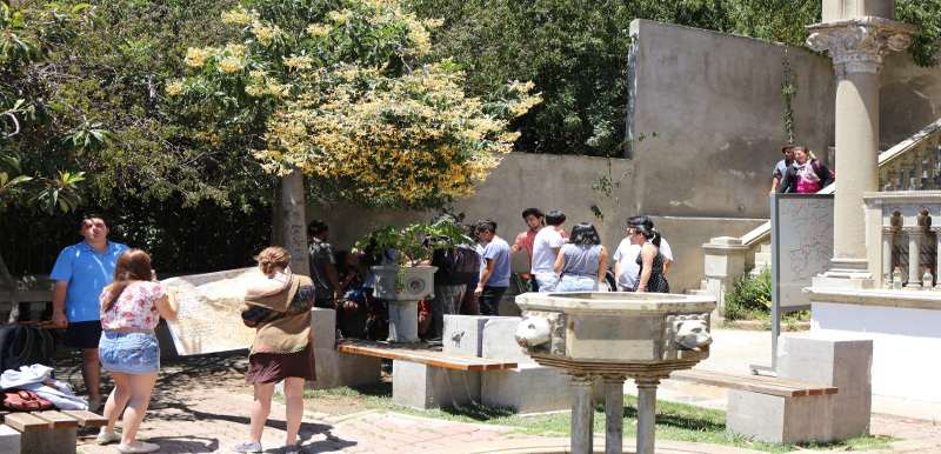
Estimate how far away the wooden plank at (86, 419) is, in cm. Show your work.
Opposite edges: (60, 412), (107, 421)
Actual span ≈ 31.2 cm
Span in the image = √((107 − 60)² + (421 − 412)²) = 48 px
Focal length ≈ 1010 px
Distance = focal length × actual span ÷ span in the image = 1010 × 31.2 ÷ 48 = 656.5 cm
